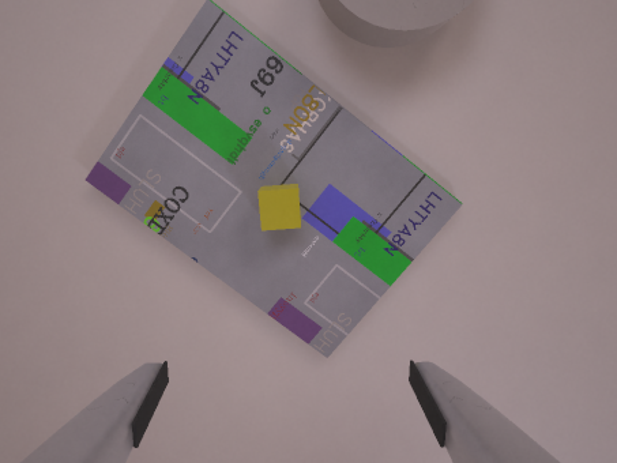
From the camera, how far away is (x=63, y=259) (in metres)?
0.317

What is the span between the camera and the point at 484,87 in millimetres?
295

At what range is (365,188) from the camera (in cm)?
29.9

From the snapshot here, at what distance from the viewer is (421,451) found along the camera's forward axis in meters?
0.367

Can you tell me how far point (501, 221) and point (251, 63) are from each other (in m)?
0.226

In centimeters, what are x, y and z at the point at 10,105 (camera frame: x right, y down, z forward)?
(-23.0, -9.8, 28.7)

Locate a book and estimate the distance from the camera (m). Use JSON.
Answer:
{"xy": [249, 140], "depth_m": 0.288}

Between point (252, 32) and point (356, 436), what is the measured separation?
344 millimetres

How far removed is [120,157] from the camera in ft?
0.945

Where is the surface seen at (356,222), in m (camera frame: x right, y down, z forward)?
(0.035, -0.008, 0.305)

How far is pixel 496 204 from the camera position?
1.038 feet

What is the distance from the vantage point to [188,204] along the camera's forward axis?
29.8cm

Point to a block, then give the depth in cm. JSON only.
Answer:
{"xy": [279, 207], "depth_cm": 27.3}

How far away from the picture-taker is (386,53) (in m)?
0.287
